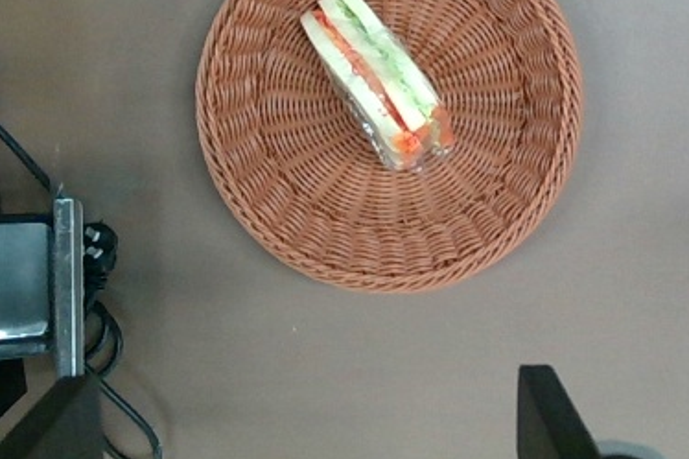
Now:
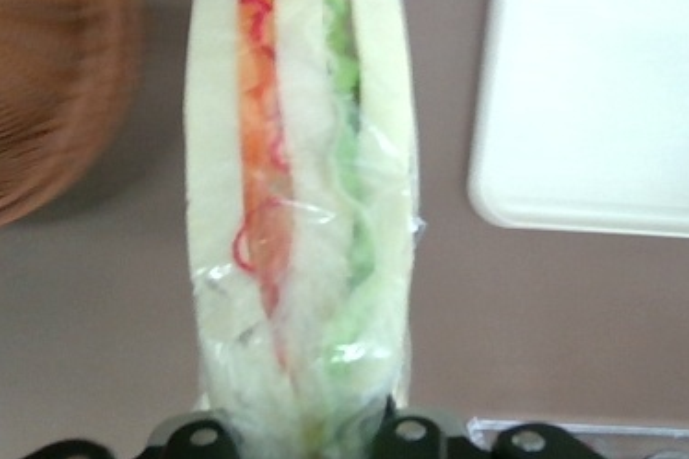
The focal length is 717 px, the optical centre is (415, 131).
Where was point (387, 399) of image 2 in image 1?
on the gripper
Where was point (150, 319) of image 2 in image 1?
[569, 336]
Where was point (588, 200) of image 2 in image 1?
out of view
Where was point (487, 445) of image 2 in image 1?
out of view
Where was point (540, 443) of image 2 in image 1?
on the gripper
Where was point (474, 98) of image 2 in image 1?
out of view
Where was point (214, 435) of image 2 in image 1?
on the gripper
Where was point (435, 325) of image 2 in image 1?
out of view
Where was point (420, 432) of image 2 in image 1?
on the gripper
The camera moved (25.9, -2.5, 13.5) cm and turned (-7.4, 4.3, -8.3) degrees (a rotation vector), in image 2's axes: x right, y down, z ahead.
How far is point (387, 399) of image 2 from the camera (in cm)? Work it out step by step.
Same point in image 1: it moves with the camera, so can't triangulate
Estimated depth ≈ 12.8 cm
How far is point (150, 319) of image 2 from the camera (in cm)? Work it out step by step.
Same point in image 1: (569, 336)
Lens distortion: small
Corrected for the turn = (569, 336) rotated by (7.4, -4.3, 8.3) degrees = (487, 253)
Parallax in x = 487 - 150 = 337 px
Pixels from centre = 487 - 415 = 72 px
Depth = (focal length * move right - pixels from centre * move ahead) / parallax = (717 * 25.9 - 72 * 13.5) / 337 = (18570.3 - 972) / 337 = 17598.3 / 337 = 52.2 cm
